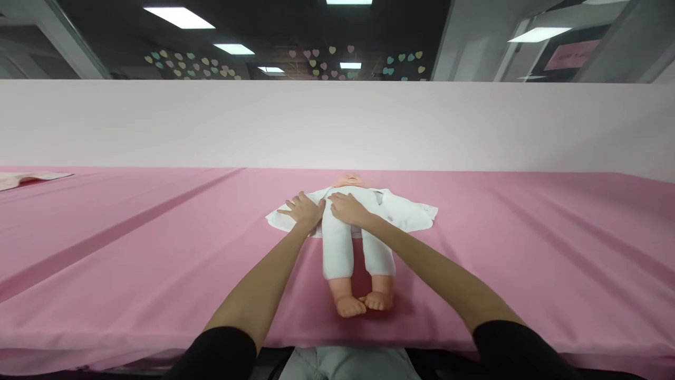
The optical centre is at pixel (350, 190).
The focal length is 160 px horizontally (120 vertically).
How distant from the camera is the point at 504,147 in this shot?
24.80 inches

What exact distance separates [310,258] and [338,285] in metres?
0.111

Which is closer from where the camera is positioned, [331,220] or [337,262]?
[337,262]

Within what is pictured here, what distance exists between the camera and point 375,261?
30.1 cm

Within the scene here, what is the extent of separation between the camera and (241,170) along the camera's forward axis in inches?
32.62

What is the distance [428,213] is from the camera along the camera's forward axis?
1.575 feet

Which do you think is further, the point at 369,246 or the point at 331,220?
the point at 331,220

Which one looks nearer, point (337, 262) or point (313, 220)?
point (337, 262)

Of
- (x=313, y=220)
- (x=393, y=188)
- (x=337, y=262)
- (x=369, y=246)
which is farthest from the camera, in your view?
(x=393, y=188)

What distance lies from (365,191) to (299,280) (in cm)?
33.9

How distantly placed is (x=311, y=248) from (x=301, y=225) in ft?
0.250

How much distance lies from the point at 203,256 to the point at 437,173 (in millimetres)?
824

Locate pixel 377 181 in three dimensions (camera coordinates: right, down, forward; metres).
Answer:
(0.119, -0.052, 0.718)

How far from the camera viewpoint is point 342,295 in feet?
0.804

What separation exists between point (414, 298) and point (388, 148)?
629 mm

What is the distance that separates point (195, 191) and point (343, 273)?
0.717 meters

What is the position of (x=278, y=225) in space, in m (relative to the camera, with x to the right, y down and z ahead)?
(-0.188, 0.119, 0.428)

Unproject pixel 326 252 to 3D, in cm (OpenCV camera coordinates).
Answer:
(-4.5, 15.6, 31.2)

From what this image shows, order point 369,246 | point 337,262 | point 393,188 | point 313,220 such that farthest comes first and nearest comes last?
point 393,188, point 313,220, point 369,246, point 337,262

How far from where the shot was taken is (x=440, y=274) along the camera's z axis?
0.780 ft

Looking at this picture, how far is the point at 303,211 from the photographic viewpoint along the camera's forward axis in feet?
1.329

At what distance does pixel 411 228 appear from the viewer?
0.451 m

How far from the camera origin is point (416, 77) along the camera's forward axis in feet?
5.780
